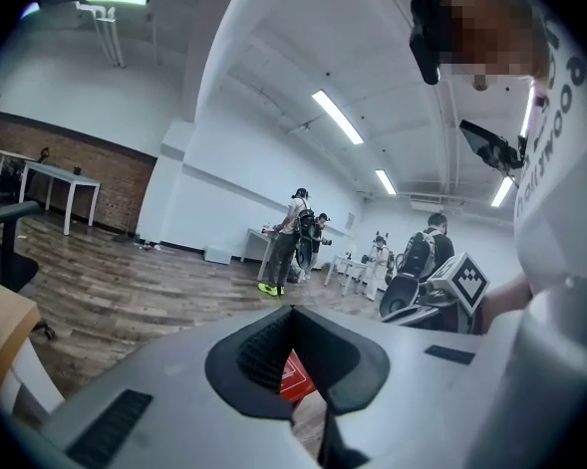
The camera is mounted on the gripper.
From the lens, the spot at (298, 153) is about 335.5 cm away.
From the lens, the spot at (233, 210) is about 284.6 cm away.
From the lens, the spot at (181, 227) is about 231.8 cm away.
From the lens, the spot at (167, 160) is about 184.1 cm away.
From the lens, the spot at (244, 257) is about 316.8 cm away.
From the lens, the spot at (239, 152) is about 260.6 cm away.
